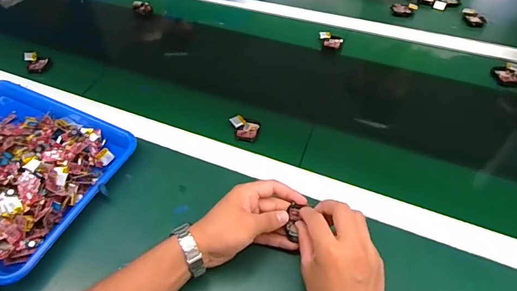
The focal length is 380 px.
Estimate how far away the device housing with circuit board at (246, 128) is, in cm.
61.6
